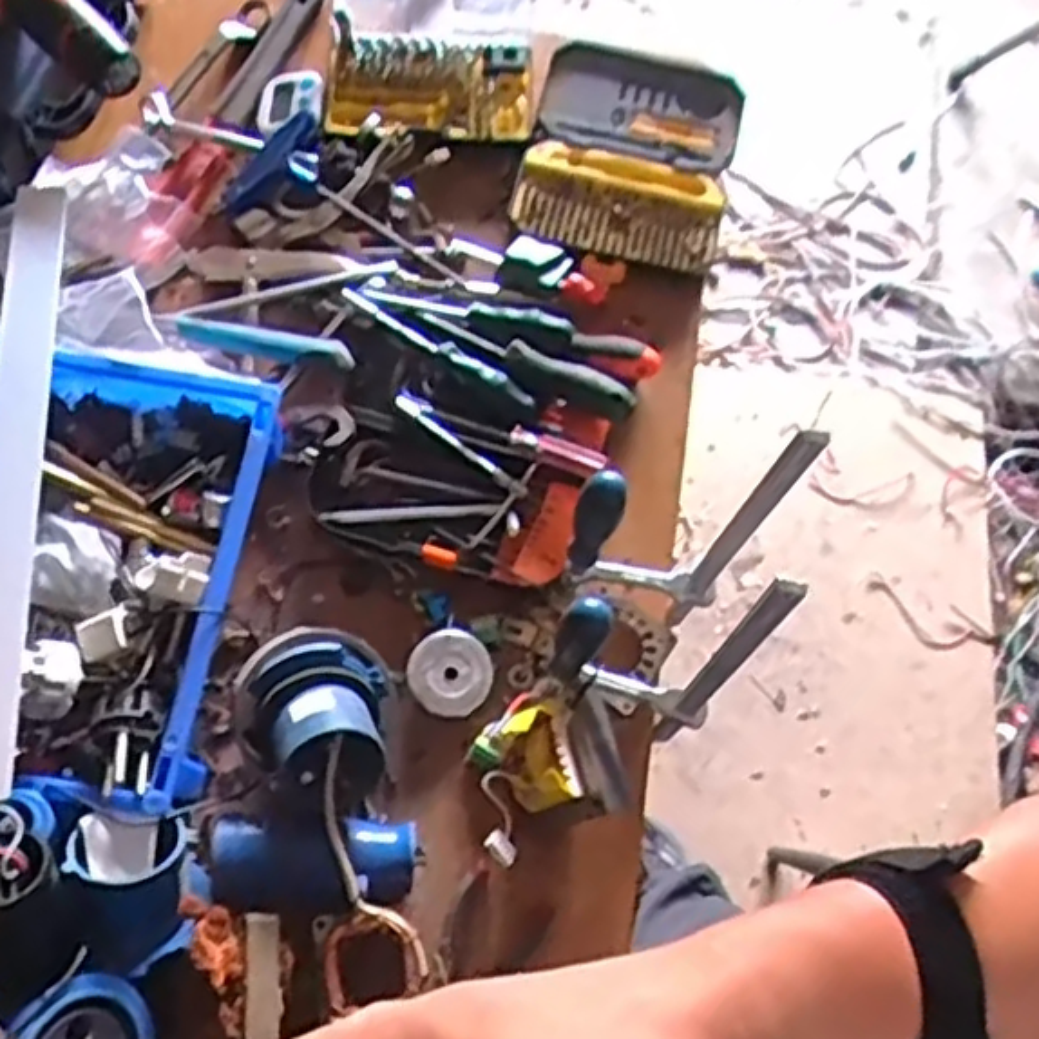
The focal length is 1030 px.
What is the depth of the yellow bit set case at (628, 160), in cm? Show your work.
Opposite edges: (521, 162), (724, 207)
Physical size: about 19.2 cm
Size in the image = sqrt((724 - 521)^2 + (207 - 162)^2) = 208 px
Distance from the camera = focal length * physical size / size in the image = 1030 * 19.2 / 208 = 95.1 cm
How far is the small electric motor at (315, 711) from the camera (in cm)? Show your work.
Opposite edges: (307, 627), (307, 789)
Physical size: about 11.3 cm
Size in the image = 789 - 627 = 162 px
Distance from the camera = focal length * physical size / size in the image = 1030 * 11.3 / 162 = 71.8 cm
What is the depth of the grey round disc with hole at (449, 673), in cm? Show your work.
Opposite edges: (450, 627), (451, 720)
Physical size: about 6.9 cm
Size in the image = sqrt((451 - 450)^2 + (720 - 627)^2) = 93 px
Distance from the camera = focal length * physical size / size in the image = 1030 * 6.9 / 93 = 76.4 cm
